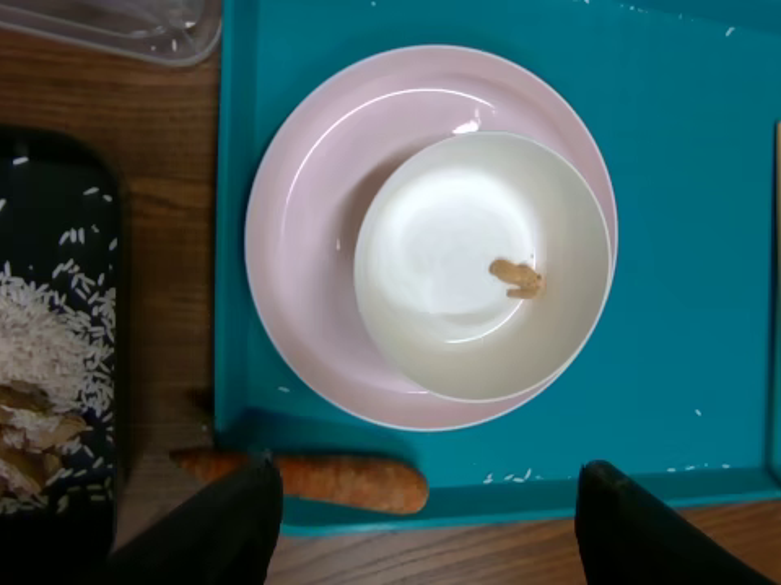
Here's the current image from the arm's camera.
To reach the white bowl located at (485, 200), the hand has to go right.
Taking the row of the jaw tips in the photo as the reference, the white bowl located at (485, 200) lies above it.
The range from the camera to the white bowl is 270 millimeters.
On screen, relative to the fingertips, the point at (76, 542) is lower.
